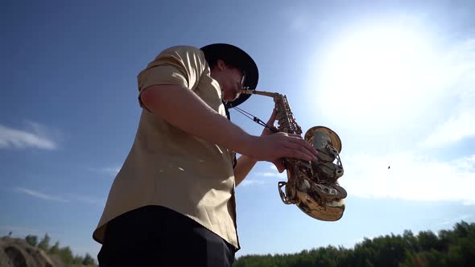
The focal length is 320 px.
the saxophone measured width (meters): 0.26
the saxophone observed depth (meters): 1.31
